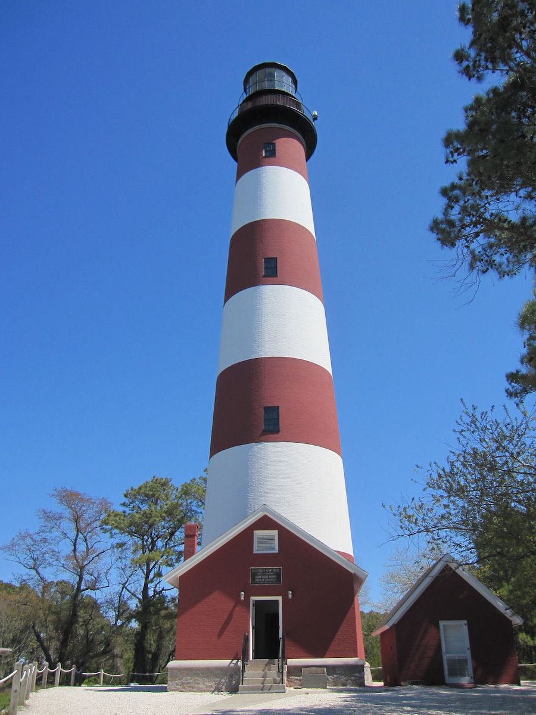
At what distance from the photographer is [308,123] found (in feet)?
81.6

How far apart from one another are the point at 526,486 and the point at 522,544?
114 centimetres

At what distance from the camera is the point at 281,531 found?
15.8 m

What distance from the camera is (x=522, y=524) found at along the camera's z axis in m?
10.3

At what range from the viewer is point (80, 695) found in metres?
13.6

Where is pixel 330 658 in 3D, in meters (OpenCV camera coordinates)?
(1.49, 7.14, 14.70)

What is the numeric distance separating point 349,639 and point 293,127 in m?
18.9

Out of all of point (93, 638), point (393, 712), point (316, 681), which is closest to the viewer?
point (393, 712)

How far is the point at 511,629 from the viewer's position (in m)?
15.1

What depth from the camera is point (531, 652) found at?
76.8 ft

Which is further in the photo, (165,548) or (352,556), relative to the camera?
(165,548)

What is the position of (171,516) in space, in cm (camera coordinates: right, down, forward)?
(-464, 768, 2983)

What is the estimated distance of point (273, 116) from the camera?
80.5 ft

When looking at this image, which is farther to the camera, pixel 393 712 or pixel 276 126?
pixel 276 126

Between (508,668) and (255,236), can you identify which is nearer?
(508,668)

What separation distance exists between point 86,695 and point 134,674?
13228 millimetres

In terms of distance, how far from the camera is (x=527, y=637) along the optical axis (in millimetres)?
21609

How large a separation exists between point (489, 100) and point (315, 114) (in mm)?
17466

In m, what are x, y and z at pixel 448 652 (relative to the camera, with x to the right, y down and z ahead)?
(4.37, 7.13, 14.94)

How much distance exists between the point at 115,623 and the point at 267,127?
23415 mm

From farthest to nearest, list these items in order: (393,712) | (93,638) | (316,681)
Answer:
(93,638) > (316,681) > (393,712)

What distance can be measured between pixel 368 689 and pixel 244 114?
67.1 feet

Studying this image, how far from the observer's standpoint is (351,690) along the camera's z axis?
13711 millimetres
